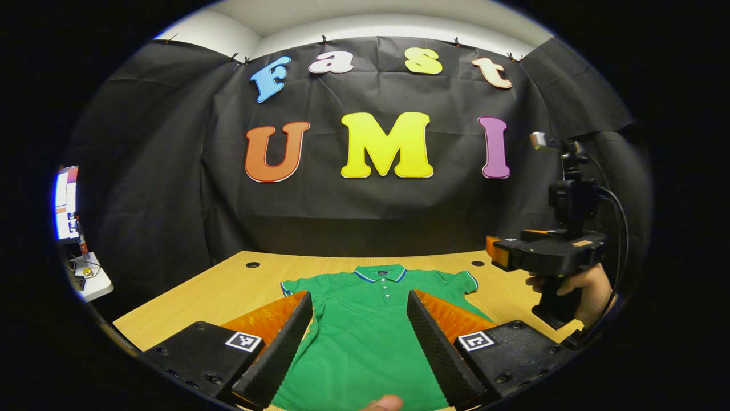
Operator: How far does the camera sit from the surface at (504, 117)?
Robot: That's 58.0 centimetres.
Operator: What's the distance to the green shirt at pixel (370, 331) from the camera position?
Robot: Somewhere near 27.0 centimetres.
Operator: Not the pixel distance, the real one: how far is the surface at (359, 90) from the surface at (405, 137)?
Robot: 29.3 centimetres or so.
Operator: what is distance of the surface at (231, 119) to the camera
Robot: Depth: 58.0 centimetres.
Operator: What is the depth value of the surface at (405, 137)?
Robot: That's 59.9 centimetres.
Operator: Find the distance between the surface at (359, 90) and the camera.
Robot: Close to 58.4 centimetres.
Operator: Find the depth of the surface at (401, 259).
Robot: It's 62.2 centimetres away.
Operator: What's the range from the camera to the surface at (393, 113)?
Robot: About 59.2 centimetres from the camera.
